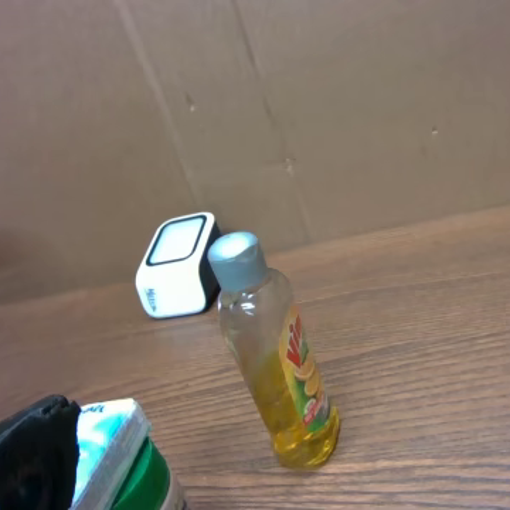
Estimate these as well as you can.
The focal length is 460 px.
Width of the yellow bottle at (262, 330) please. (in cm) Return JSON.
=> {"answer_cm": 4.7}
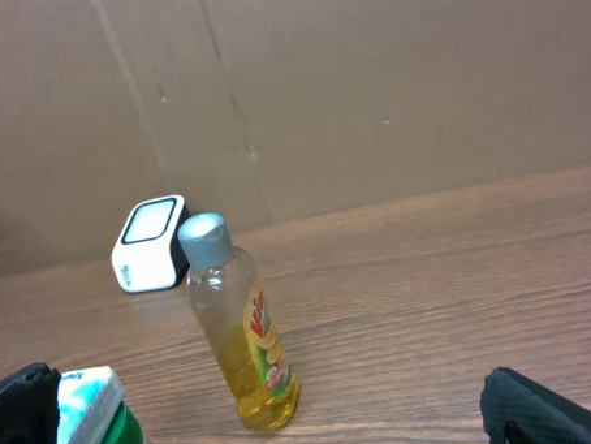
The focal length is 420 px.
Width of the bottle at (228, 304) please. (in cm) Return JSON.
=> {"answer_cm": 4.6}
